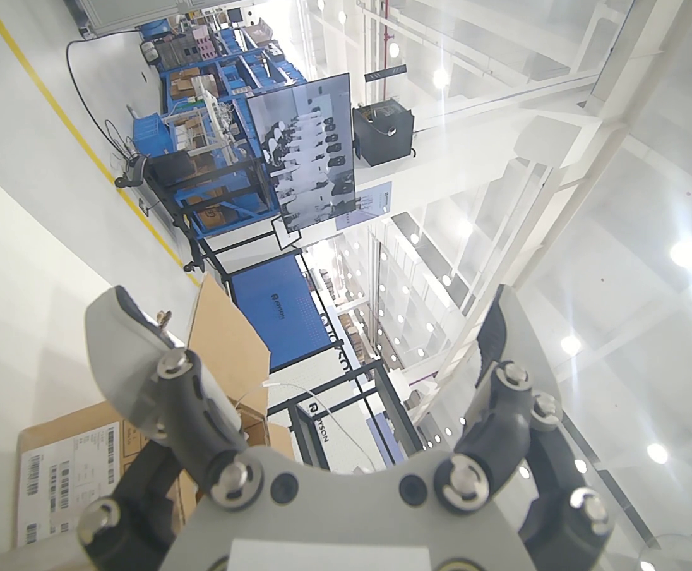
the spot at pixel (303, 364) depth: 333.0 cm
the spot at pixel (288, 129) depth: 241.6 cm
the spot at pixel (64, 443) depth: 26.8 cm
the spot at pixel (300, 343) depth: 343.8 cm
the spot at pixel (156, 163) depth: 224.8 cm
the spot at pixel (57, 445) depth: 26.6 cm
